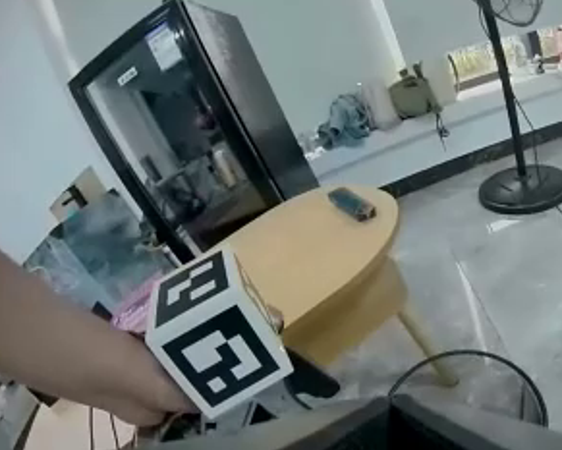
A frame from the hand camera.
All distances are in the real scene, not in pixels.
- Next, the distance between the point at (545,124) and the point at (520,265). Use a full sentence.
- The distance separating the point at (545,124) and the point at (520,265) is roughly 109 cm.
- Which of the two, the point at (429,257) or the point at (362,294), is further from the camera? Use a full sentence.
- Ranking the point at (429,257) and the point at (362,294) by depth, the farther comes out as the point at (429,257).
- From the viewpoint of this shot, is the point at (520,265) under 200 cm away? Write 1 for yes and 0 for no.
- 1
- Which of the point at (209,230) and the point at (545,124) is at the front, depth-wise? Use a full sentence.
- Of the point at (209,230) and the point at (545,124), the one in front from the camera's view is the point at (209,230).
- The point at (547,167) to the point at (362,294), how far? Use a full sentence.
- Measured point to point, the point at (547,167) and the point at (362,294) are 125 cm apart.
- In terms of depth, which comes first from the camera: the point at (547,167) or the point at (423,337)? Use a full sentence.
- Weighing the point at (547,167) against the point at (423,337) for camera distance, the nearer is the point at (423,337).
